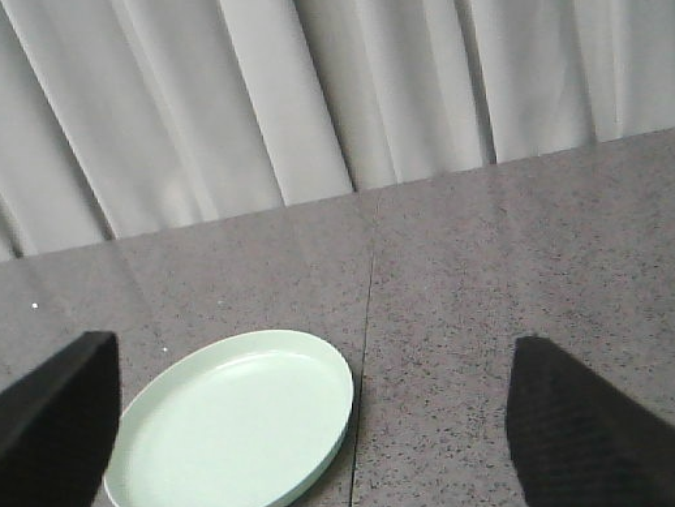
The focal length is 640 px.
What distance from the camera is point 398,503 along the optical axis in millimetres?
393

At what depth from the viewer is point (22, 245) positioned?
89.9 cm

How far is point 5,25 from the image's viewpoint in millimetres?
748

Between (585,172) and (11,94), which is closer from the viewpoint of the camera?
(585,172)

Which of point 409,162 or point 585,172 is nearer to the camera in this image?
point 585,172

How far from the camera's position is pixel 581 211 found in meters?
0.616

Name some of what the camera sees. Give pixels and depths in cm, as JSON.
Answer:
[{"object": "curtain", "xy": [295, 69], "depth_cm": 71.5}, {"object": "desk", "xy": [581, 228], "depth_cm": 59.2}, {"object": "plate", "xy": [228, 434], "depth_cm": 47.8}]

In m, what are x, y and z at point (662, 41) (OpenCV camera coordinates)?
(0.339, -0.223, 0.678)

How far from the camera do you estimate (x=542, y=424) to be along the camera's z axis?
0.107 meters

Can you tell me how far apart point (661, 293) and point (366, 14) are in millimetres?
401

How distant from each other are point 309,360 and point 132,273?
33.2 centimetres

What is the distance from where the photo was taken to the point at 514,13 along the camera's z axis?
0.679 metres

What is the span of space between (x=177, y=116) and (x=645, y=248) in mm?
519

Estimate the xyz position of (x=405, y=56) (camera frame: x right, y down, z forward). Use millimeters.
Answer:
(76, -219, 710)

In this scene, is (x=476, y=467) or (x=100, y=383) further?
(x=476, y=467)

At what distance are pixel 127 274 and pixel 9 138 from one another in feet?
0.777

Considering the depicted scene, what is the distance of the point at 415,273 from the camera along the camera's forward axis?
0.599 meters

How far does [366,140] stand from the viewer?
77.3 cm
